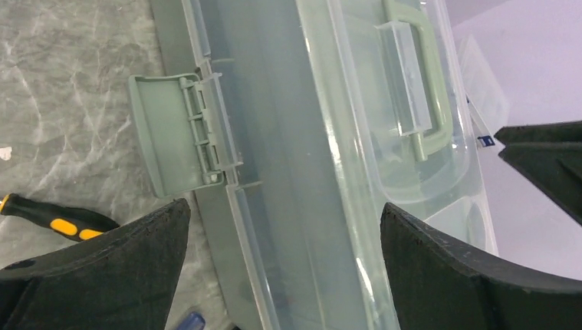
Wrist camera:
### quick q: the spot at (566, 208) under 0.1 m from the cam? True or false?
False.

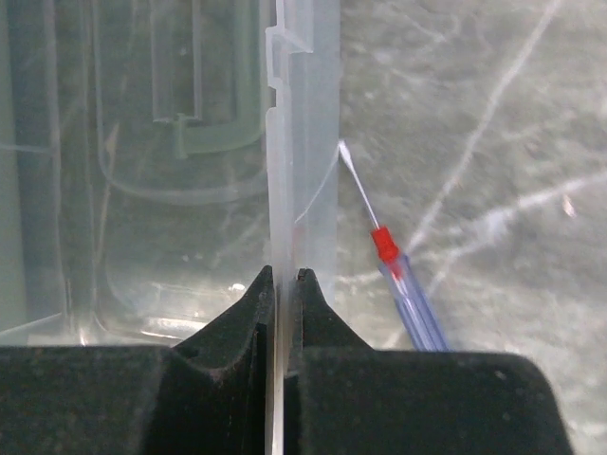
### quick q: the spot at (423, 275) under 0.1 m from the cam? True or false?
False.

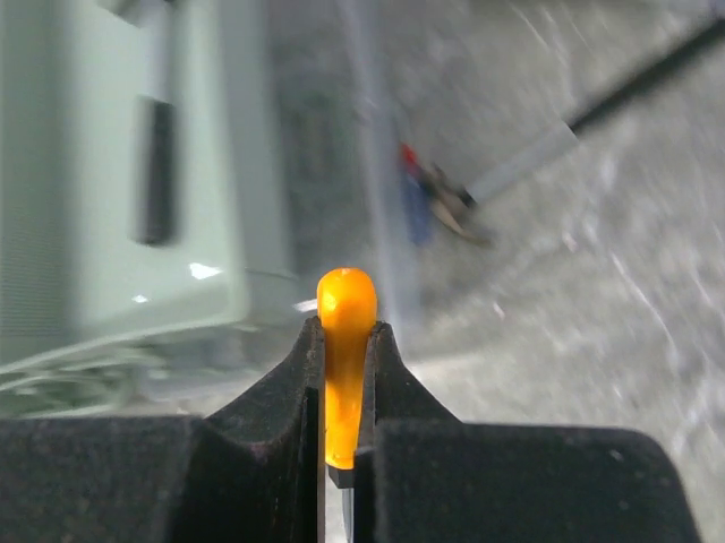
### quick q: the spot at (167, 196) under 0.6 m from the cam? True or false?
True.

